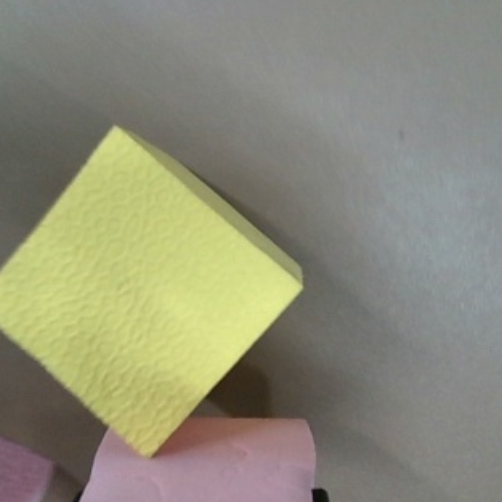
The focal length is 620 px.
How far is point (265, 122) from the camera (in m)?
0.204
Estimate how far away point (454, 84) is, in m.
0.198
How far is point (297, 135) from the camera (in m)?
0.204
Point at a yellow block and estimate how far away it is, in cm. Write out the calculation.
Position in the image: (140, 289)
Edges: (48, 210), (230, 370)
Size in pixels = √((230 − 48)² + (370 − 210)²) = 242 px
True size ≈ 6.0 cm
Depth = focal length × true size ÷ size in pixels = 620 × 6.0 ÷ 242 = 15.4 cm
